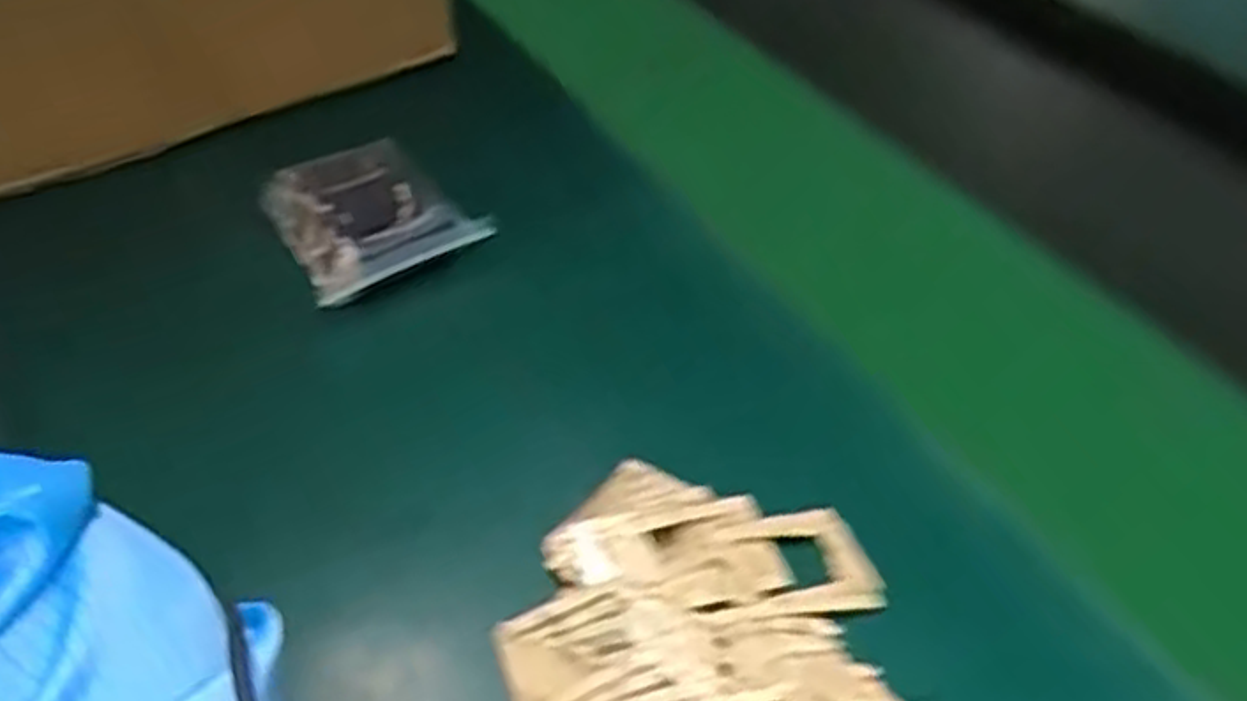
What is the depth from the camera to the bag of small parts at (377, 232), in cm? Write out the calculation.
Opposite edges: (315, 302), (492, 220)
Actual size across the line of sight ≈ 9.9 cm
Apparent size = √((492 - 315)² + (302 - 220)²) = 195 px
Focal length ≈ 1130 px
Distance = focal length × actual size / apparent size = 1130 × 9.9 / 195 = 57.4 cm
